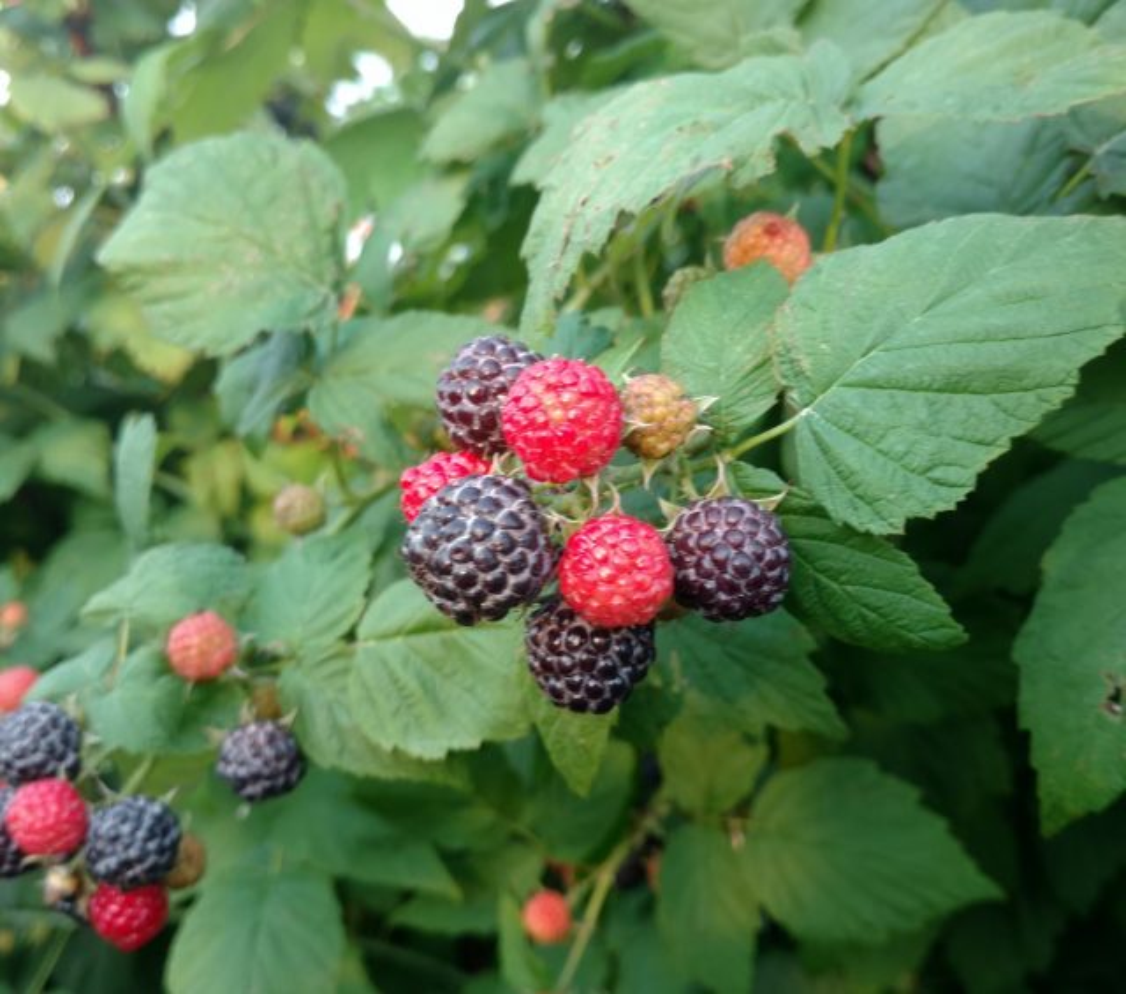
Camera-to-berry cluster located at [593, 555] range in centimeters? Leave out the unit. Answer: 15.4
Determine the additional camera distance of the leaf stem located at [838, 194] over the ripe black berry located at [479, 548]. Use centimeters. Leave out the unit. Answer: 4.7
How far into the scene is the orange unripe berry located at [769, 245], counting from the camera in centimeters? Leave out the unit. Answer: 19.1
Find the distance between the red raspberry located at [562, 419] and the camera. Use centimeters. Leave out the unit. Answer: 15.5
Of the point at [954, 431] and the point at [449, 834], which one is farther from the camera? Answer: point at [449, 834]
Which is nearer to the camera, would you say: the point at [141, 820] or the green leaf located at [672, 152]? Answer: green leaf located at [672, 152]
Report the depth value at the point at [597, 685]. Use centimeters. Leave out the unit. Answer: 15.9
